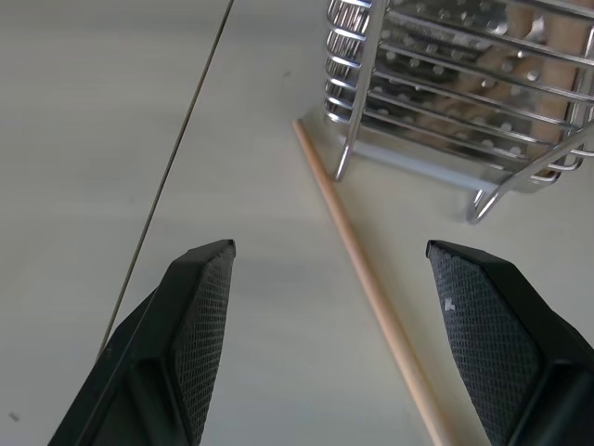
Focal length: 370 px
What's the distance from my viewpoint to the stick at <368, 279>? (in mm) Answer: 147 millimetres.
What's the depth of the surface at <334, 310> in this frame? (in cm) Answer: 14.6 centimetres.
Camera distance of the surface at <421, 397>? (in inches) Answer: 5.4 inches.
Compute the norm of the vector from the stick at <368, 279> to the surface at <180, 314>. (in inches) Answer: 3.8 inches.
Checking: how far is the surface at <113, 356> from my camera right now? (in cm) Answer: 6.1 centimetres.
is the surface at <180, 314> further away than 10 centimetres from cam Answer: No.
